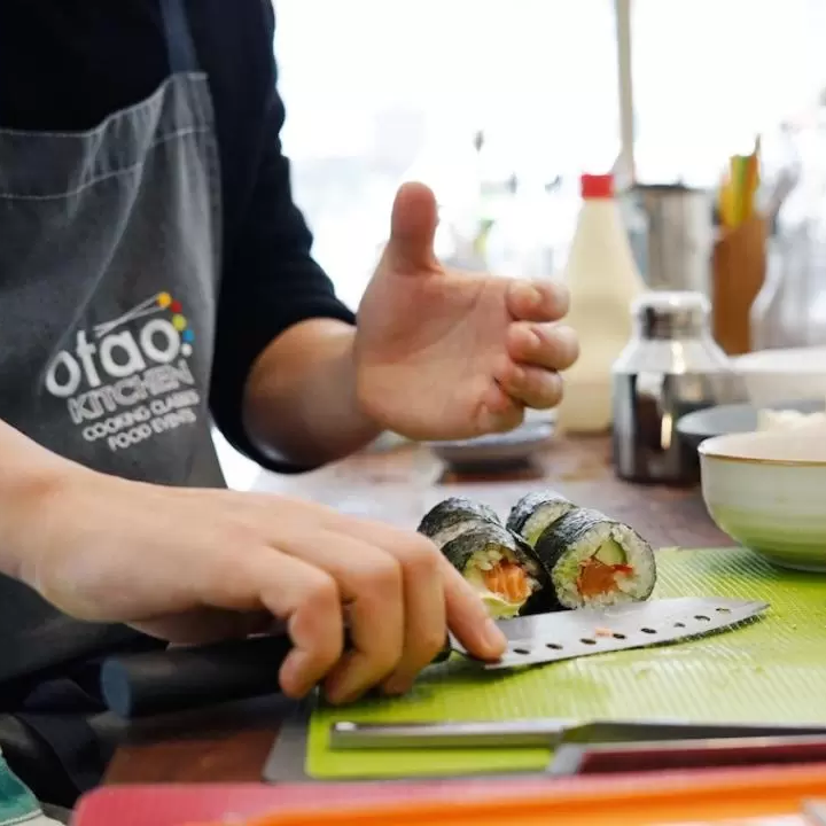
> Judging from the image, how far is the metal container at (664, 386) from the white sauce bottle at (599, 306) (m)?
approx 0.33 metres
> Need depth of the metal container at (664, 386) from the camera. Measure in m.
Estimated at 1.29 metres.
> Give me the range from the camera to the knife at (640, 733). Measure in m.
The knife at (640, 733) sits about 0.75 metres away.
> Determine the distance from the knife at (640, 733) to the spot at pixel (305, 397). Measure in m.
Around 0.56 metres, point to point.
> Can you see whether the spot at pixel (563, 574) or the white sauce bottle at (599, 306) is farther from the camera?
The white sauce bottle at (599, 306), by depth.
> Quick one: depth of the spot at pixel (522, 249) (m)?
Roughly 1.98 metres from the viewpoint.
